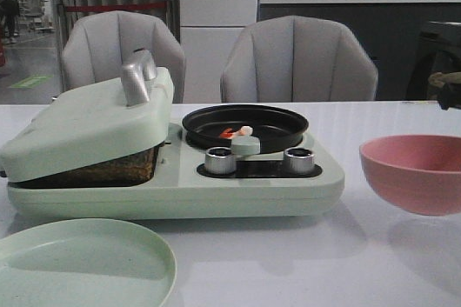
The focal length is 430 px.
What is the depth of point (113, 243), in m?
0.428
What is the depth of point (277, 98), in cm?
141.0
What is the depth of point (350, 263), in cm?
40.9
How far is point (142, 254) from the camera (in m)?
0.410
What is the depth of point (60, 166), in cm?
40.6
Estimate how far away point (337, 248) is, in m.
0.434
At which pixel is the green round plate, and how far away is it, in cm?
(65, 295), 35.3 cm
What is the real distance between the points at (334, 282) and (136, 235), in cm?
19.1
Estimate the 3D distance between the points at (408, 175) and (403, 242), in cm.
9.1
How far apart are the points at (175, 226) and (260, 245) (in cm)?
9.9
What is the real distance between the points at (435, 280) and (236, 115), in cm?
35.7
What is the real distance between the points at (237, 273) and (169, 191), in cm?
10.4
